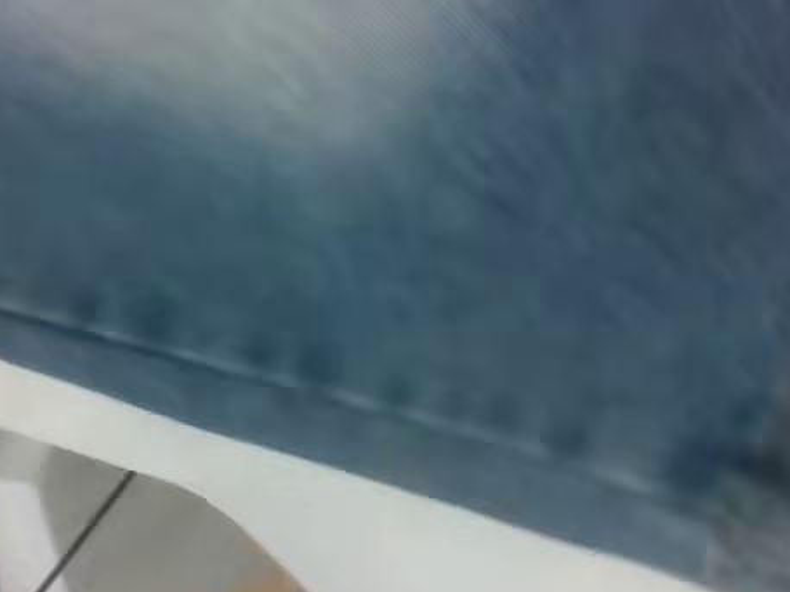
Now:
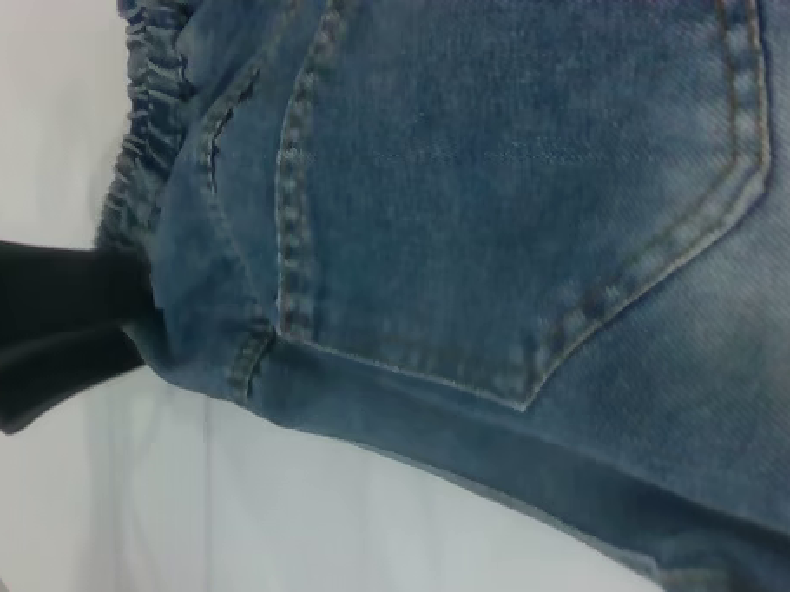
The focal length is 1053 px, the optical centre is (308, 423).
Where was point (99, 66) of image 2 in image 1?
out of view
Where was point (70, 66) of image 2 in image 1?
out of view
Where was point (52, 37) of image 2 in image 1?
out of view
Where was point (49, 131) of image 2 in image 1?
out of view
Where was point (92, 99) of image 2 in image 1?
out of view
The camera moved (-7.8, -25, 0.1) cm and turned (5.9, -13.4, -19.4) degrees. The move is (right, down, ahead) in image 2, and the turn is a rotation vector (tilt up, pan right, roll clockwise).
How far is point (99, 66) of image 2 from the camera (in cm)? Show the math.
Match in image 1: out of view, so can't triangulate
Depth ≈ 51.9 cm
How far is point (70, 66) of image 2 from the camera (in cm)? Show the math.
Match in image 1: out of view, so can't triangulate
Depth ≈ 55.2 cm
